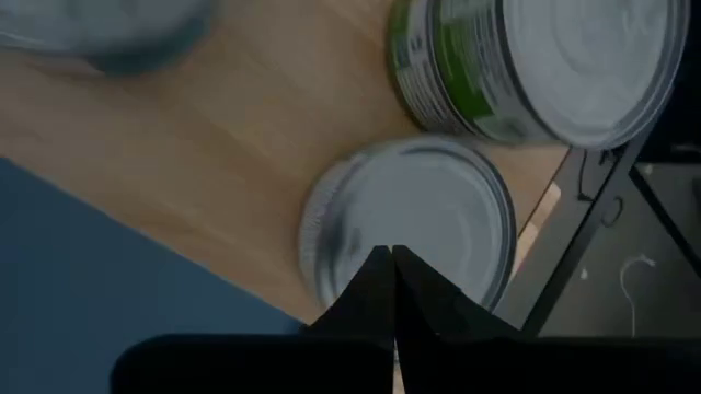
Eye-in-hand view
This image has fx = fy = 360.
Q: Depth to pixel (300, 280), please.
A: 5.7 inches.
Q: Depth of pixel (124, 198) from the viewer?
A: 4.6 inches.
Q: Along the viewing direction, how far away is pixel (264, 38)?
A: 5.0 inches.
Q: How far does pixel (130, 198) lie from the point of view of this shot?
A: 4.6 inches.
Q: camera to pixel (36, 145) distance pls
A: 4.1 inches.
